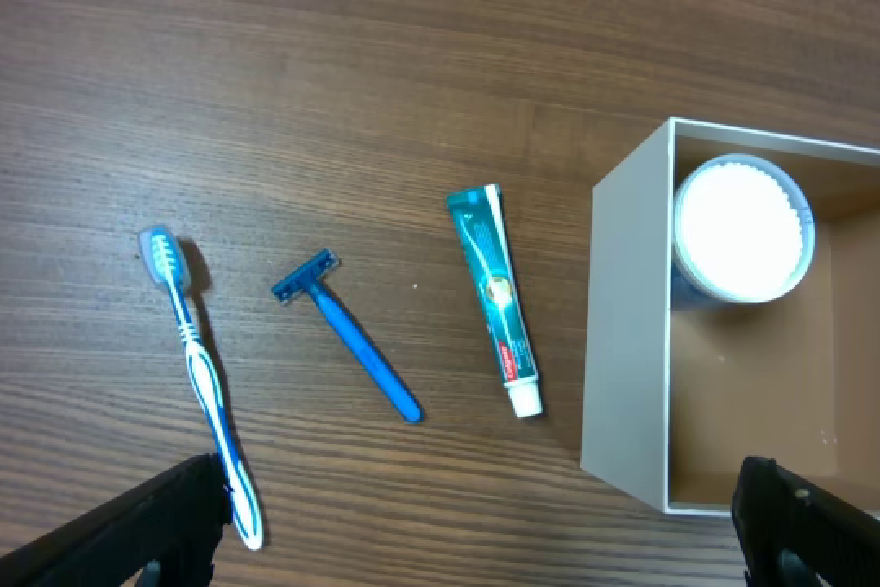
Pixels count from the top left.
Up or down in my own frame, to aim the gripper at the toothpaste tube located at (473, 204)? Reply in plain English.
In the tool frame, pointing straight at the toothpaste tube located at (473, 204) requires the gripper to move down.

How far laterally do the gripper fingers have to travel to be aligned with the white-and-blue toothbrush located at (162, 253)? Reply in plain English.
To be in line with the white-and-blue toothbrush, the fingertips should slide 0.173 meters left.

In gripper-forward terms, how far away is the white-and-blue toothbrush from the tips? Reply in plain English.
The approach-axis offset between the TCP and the white-and-blue toothbrush is 0.194 meters.

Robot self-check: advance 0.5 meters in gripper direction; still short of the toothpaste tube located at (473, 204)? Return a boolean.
false

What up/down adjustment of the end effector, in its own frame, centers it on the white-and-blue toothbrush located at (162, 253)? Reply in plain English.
In the end effector's frame, the vertical correction needed to align with the white-and-blue toothbrush located at (162, 253) is 0.033 meters down.

